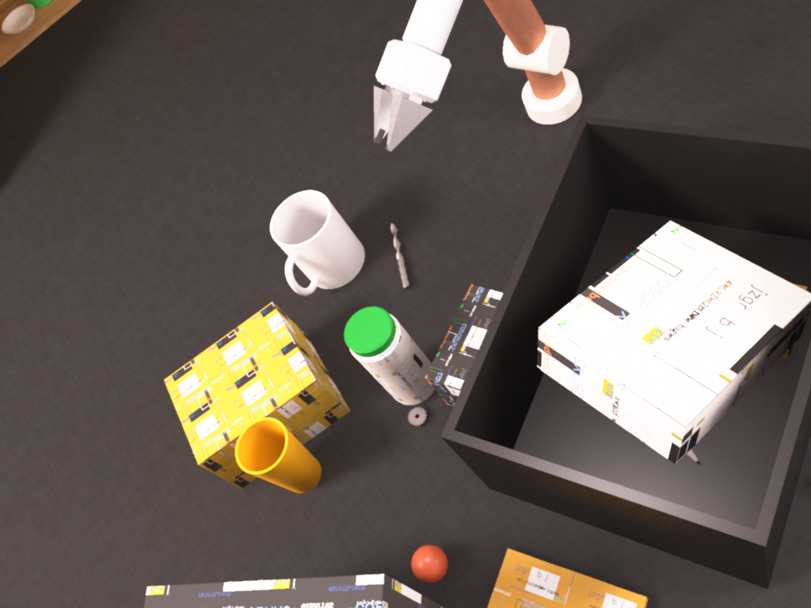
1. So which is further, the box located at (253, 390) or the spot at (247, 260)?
The spot at (247, 260).
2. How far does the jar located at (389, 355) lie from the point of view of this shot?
Roughly 36.6 inches.
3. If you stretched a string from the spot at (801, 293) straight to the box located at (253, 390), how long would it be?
Roughly 24.2 inches.
